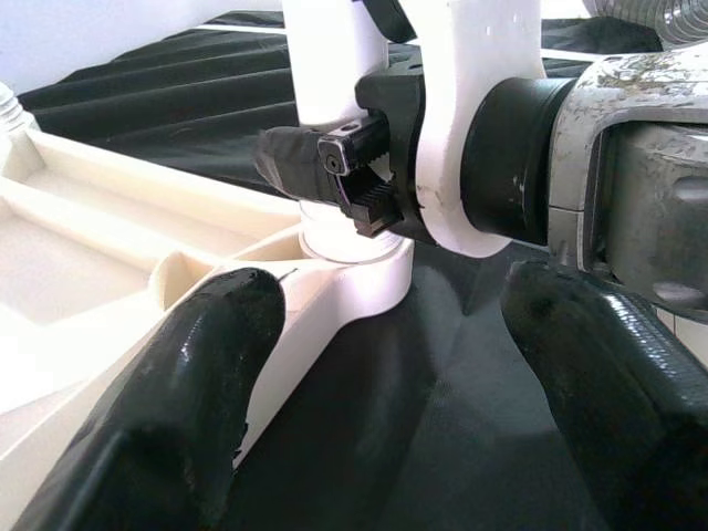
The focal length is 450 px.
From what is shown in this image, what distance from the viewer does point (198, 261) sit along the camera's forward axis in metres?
0.193

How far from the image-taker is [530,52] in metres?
0.112

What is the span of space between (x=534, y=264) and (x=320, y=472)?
120mm

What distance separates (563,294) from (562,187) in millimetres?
27

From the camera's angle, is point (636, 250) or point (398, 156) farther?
point (398, 156)

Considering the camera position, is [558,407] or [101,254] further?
[101,254]

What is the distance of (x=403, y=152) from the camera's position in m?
0.115

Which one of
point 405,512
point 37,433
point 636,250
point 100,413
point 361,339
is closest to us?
point 100,413

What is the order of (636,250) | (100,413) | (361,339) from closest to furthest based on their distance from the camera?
1. (100,413)
2. (636,250)
3. (361,339)

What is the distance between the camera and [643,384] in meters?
0.060

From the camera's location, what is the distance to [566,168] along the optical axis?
0.295 ft

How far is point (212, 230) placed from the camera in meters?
0.260

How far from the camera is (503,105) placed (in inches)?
4.03

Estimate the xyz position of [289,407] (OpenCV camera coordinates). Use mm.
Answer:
(-29, 59, 188)

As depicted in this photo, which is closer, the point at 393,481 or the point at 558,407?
the point at 558,407

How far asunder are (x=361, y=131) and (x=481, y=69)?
1.28 inches

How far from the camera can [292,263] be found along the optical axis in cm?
18.8

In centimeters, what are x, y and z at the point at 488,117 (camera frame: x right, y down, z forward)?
(3.0, -3.5, 10.4)

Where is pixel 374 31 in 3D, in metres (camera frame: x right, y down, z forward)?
(0.005, -0.066, 0.123)

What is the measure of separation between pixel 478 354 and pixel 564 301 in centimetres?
13.0

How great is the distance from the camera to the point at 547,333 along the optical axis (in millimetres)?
81

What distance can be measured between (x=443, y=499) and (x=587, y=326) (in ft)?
0.358
